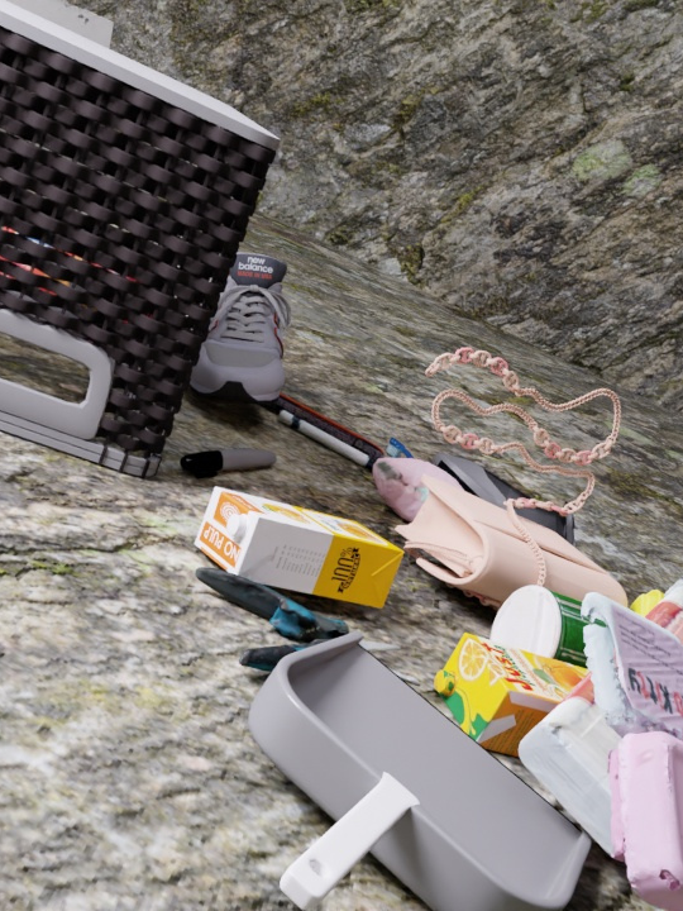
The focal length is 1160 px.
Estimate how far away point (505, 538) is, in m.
0.80
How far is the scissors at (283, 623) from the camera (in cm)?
65.7
